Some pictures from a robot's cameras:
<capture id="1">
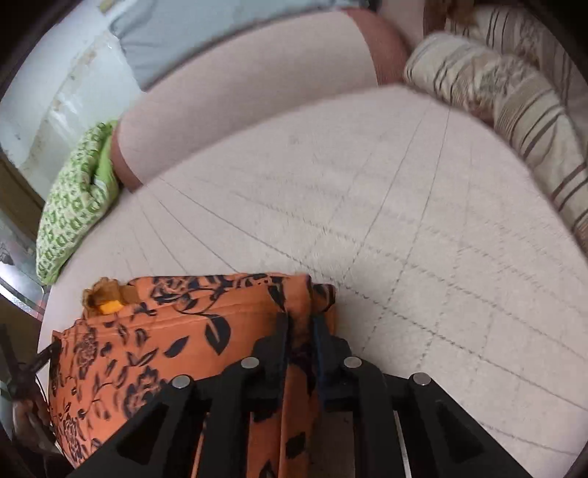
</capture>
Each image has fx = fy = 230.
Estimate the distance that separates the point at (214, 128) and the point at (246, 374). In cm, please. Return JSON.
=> {"result_cm": 50.2}
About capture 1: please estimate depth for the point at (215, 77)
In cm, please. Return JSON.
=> {"result_cm": 33.8}
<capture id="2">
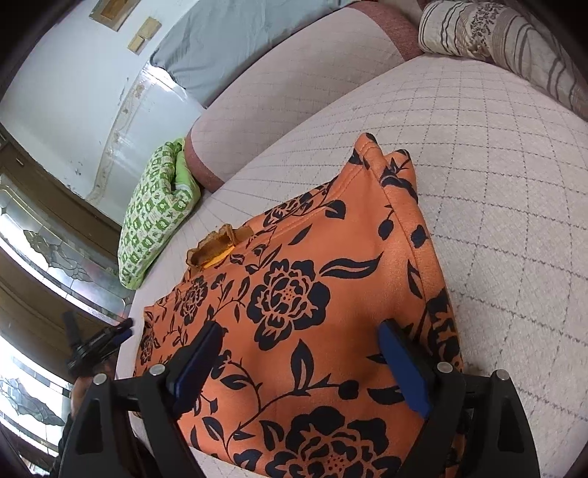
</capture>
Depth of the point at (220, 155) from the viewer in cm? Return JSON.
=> {"result_cm": 61.2}
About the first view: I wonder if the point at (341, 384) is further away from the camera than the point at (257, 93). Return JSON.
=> {"result": false}
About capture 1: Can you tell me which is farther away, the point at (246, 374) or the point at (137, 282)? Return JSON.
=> {"result": "point at (137, 282)"}
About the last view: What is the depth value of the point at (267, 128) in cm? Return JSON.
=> {"result_cm": 55.0}
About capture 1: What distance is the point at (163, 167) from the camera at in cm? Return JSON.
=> {"result_cm": 46.6}
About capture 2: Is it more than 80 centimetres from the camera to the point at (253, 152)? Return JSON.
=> {"result": false}
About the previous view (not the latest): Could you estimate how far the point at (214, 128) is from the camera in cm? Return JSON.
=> {"result_cm": 41.9}
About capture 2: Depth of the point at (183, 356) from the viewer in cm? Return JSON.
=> {"result_cm": 7.6}
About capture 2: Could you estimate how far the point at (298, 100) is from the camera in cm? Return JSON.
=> {"result_cm": 48.7}
